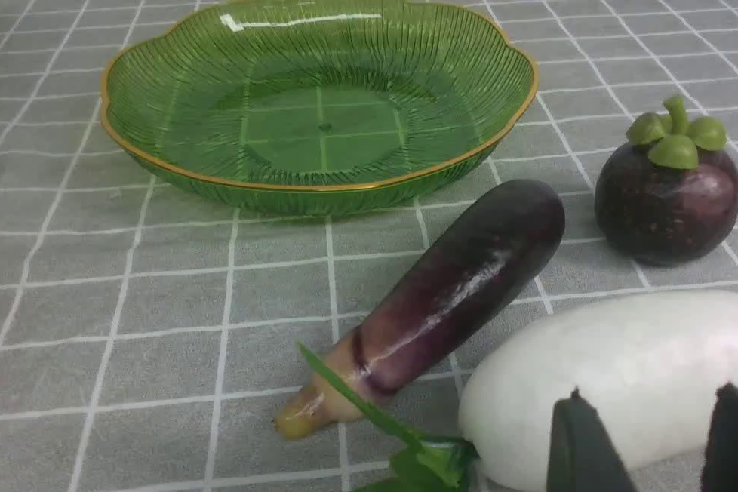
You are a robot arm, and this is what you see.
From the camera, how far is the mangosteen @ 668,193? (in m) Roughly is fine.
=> 0.30
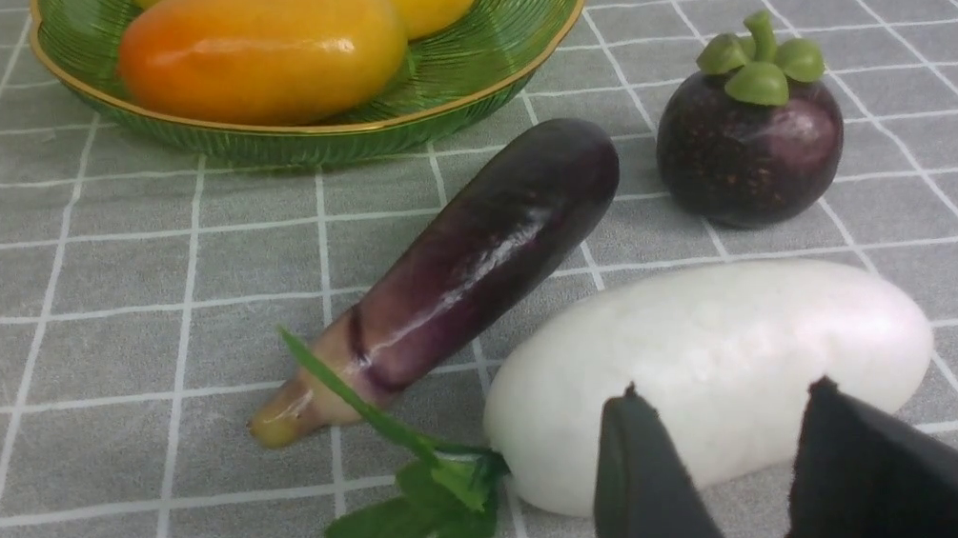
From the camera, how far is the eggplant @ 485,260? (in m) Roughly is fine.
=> 0.27
